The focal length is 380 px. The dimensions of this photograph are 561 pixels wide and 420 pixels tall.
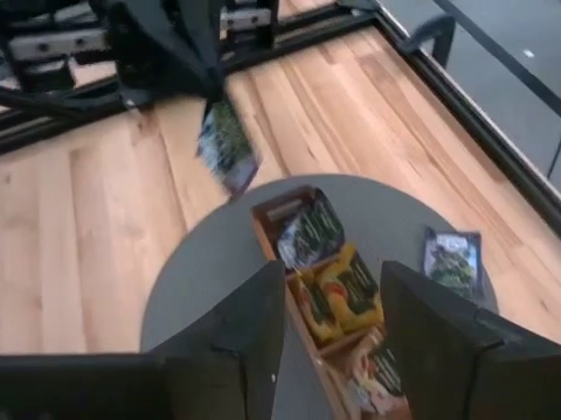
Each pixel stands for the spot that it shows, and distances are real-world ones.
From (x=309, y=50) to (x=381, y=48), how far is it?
0.386 ft

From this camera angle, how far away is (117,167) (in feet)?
1.791

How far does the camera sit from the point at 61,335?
0.427 m

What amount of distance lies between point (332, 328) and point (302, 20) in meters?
0.526

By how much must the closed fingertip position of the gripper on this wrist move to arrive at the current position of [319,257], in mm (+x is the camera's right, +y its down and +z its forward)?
(23, 28, 264)

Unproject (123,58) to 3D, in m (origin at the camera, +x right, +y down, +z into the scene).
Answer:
(-0.095, -0.092, 0.234)

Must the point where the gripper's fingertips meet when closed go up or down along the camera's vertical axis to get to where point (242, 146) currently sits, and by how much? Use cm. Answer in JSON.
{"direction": "up", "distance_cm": 6.0}

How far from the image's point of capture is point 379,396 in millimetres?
309

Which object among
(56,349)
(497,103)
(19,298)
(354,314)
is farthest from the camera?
(497,103)

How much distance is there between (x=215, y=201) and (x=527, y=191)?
1.245 ft

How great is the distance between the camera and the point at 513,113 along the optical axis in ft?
5.079

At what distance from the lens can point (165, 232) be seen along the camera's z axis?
478 mm

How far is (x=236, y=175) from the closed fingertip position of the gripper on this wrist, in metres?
0.156

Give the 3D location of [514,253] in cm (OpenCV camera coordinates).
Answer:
(25.8, 4.8, 40.0)

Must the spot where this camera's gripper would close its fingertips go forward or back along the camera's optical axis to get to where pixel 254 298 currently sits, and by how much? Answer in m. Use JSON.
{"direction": "back", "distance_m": 0.030}

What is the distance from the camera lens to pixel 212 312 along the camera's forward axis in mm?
72

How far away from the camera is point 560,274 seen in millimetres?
381

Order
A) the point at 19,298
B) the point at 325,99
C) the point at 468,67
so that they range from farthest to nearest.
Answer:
the point at 468,67 → the point at 325,99 → the point at 19,298

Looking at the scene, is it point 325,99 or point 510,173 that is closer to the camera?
point 510,173

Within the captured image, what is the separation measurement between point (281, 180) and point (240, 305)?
16.60 inches

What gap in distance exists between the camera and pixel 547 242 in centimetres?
40.1

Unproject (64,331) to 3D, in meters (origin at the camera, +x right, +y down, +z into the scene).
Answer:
(-0.239, 0.136, 0.429)

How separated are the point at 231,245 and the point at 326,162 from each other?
16.5 centimetres

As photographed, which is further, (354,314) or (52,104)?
(52,104)

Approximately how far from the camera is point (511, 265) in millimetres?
394

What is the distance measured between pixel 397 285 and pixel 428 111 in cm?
49.3

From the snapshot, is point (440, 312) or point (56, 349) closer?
point (440, 312)
